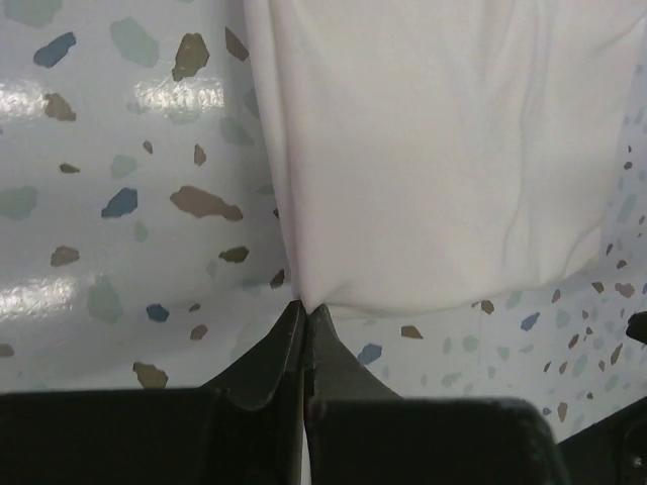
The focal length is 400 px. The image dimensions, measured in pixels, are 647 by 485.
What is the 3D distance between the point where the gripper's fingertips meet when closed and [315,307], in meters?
0.014

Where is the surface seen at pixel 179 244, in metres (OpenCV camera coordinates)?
(-0.065, -0.001, 0.170)

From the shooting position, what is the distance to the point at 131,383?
0.173m

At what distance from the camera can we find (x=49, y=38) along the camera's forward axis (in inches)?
5.41

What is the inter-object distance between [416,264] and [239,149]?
111 millimetres

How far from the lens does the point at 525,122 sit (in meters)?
0.241

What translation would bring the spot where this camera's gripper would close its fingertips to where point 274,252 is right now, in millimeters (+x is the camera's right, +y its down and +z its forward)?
(-18, -21, 41)

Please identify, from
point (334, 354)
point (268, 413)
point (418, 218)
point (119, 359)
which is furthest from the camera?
point (418, 218)

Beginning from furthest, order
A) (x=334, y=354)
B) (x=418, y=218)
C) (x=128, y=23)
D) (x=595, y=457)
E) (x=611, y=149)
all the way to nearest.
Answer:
(x=595, y=457) → (x=611, y=149) → (x=418, y=218) → (x=128, y=23) → (x=334, y=354)

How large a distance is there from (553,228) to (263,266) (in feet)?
0.664

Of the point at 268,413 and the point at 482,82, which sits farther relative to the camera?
the point at 482,82

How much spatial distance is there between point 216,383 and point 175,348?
0.371 feet

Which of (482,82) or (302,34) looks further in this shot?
(482,82)

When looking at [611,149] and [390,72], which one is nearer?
[390,72]

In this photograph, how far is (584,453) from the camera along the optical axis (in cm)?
34.6

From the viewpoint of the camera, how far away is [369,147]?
0.192 metres

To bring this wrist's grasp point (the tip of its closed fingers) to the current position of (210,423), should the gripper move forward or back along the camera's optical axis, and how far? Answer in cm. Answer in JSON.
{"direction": "back", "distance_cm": 11.2}

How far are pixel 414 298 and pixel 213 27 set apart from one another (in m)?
0.163

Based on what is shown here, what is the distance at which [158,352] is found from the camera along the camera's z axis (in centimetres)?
17.5

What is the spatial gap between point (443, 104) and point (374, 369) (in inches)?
6.01

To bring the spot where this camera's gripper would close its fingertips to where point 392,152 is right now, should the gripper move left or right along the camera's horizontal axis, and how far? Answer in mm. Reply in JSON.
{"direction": "right", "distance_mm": 40}

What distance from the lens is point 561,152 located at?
0.260 meters

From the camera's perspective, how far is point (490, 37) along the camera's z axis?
8.50 inches

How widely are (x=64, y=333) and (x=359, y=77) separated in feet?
0.552

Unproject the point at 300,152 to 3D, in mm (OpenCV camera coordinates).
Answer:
(-13, -41, 172)

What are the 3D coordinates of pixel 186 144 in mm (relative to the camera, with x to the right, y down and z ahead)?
(-60, -42, 163)

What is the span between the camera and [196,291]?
0.177 metres
